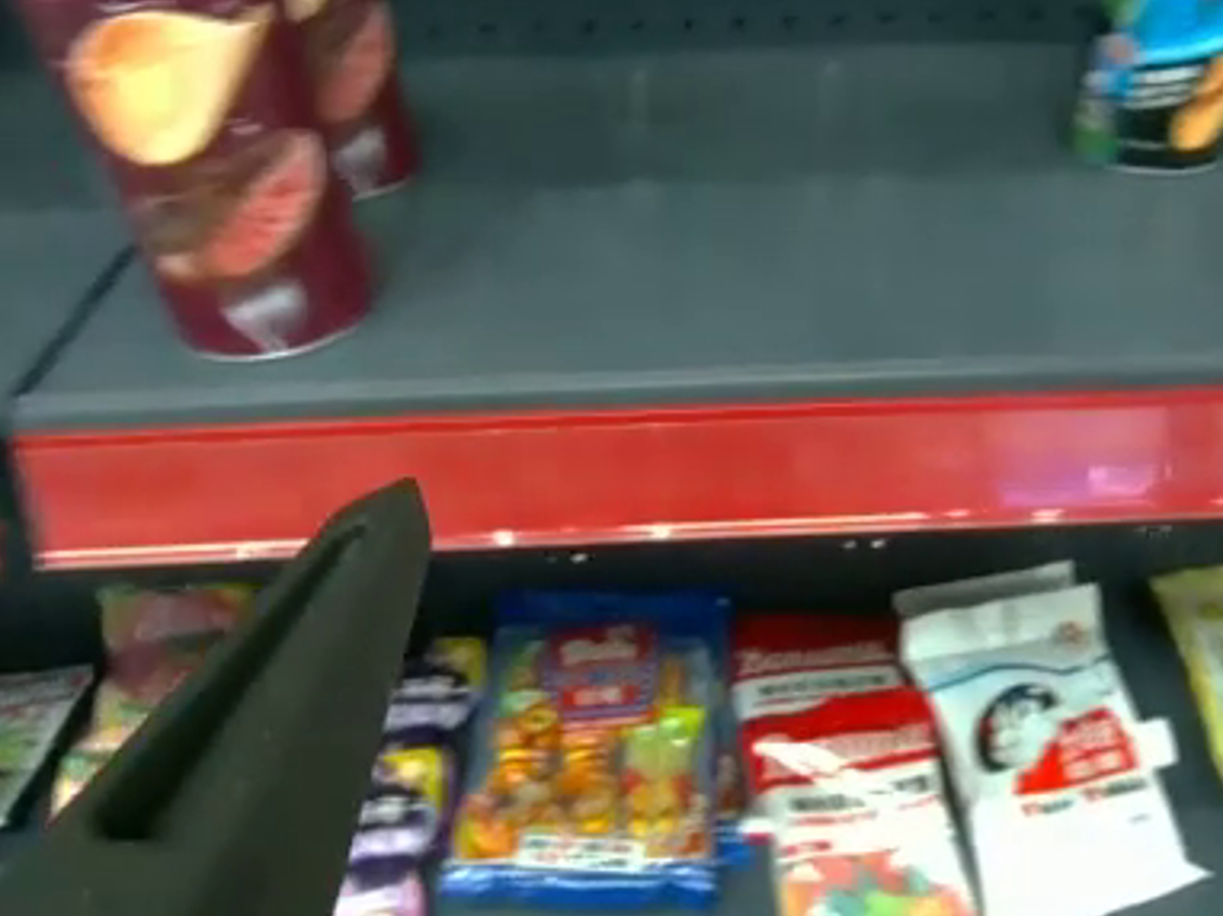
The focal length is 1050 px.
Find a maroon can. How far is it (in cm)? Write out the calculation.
Position in the image: (174, 49)
Edge pixels: (116, 182), (311, 86)
Apparent span = √((311 - 116)² + (182 - 86)²) = 217 px
Actual span ≈ 5.9 cm
Depth = focal length · actual span / apparent span = 1050 · 5.9 / 217 = 28.5 cm
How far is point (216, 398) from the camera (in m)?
0.306
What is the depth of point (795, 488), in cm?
31.2
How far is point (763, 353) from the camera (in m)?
0.320
